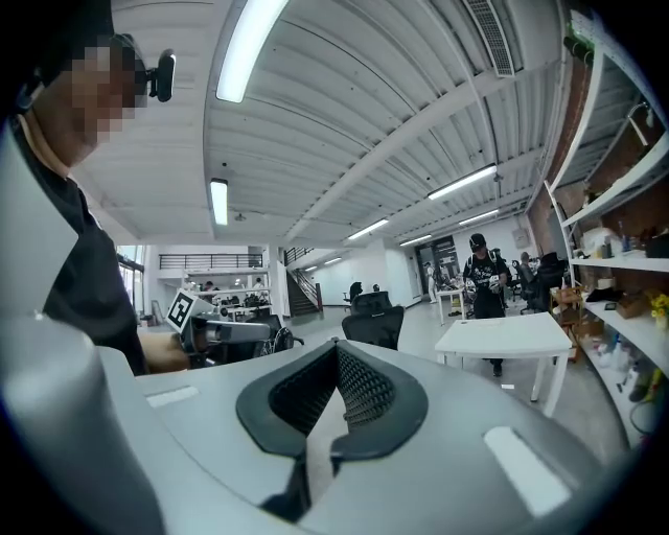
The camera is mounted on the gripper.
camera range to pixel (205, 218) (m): 2.633
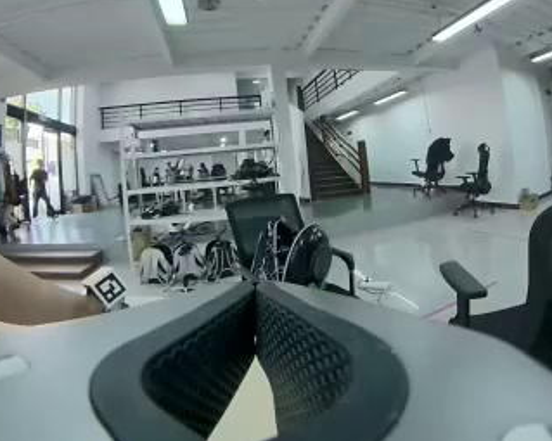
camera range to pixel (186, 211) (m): 3.356
